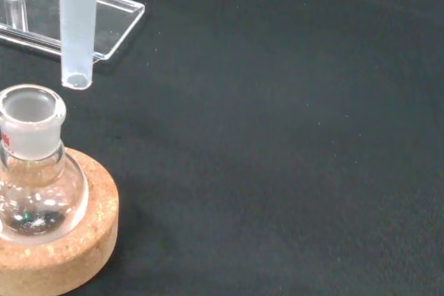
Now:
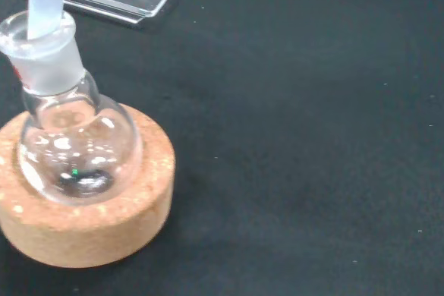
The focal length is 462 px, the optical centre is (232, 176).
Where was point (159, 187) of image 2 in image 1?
[103, 228]
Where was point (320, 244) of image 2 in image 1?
[251, 273]
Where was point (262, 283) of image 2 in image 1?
out of view
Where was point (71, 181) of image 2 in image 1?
[24, 222]
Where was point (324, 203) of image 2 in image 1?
[257, 235]
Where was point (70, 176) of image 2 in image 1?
[22, 218]
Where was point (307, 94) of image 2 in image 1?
[247, 133]
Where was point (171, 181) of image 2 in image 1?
[114, 220]
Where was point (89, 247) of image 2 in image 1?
[39, 282]
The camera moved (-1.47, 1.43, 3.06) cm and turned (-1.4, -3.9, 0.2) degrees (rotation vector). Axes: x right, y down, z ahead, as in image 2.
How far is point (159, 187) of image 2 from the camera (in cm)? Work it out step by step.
Same point in image 1: (103, 228)
Lens distortion: small
With the camera's turn undone = (103, 228) rotated by (1.4, 3.9, -0.2) degrees = (137, 216)
Parallax in y = 216 − 187 = 29 px
Pixels from centre = 216 − 176 = 40 px
Depth = (focal length × move down − pixels from centre × move ahead) / parallax = (462 × 1.43 − 40 × 3.06) / 29 = (660.66 − 122.4) / 29 = 538.26 / 29 = 18.6 cm
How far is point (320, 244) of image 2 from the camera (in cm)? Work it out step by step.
Same point in image 1: (251, 273)
Lens distortion: small
With the camera's turn undone = (251, 273) rotated by (1.4, 3.9, -0.2) degrees = (283, 262)
Parallax in x = 283 − 320 = -37 px
Pixels from centre = 283 − 232 = 51 px
Depth = (focal length × move right − pixels from centre × move ahead) / parallax = (462 × (-1.47) − 51 × 3.06) / (-37) = (-679.14 − 156.06) / (-37) = -835.2 / (-37) = 22.6 cm
